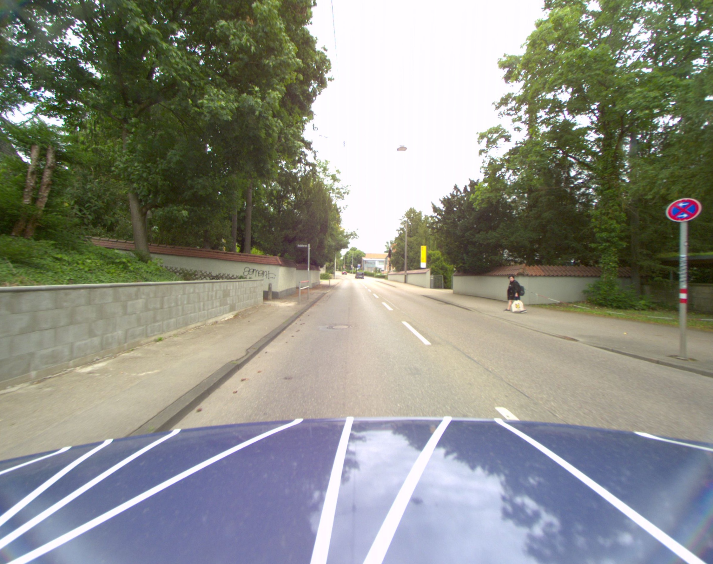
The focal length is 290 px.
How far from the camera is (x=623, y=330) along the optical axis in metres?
8.88

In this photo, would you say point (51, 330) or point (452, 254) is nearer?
point (51, 330)

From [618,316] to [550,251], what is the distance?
811cm

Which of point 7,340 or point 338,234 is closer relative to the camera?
point 7,340

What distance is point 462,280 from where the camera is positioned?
22.0 metres

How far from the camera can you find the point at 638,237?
1284 cm

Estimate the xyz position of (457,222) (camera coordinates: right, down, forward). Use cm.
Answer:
(612, -359, 1754)

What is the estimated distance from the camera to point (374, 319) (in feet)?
34.2

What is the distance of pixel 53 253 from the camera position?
255 inches

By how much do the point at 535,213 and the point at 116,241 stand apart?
24.4 meters

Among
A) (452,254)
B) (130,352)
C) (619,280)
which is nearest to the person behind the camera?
(130,352)

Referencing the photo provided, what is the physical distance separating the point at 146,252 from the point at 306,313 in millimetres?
6481

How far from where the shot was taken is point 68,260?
672cm

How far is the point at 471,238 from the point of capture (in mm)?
17267

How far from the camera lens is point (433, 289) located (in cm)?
2837

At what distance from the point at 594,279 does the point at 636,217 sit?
358cm

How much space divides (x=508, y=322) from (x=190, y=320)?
10.0m

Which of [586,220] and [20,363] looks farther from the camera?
[586,220]

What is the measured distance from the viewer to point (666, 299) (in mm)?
13722

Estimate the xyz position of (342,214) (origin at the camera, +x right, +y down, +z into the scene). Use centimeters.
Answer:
(-137, -672, 2820)

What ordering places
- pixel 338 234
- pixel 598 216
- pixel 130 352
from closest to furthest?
pixel 130 352 → pixel 598 216 → pixel 338 234

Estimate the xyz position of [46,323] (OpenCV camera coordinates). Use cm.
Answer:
(-407, 54, 373)

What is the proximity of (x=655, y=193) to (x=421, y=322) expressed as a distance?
718 cm
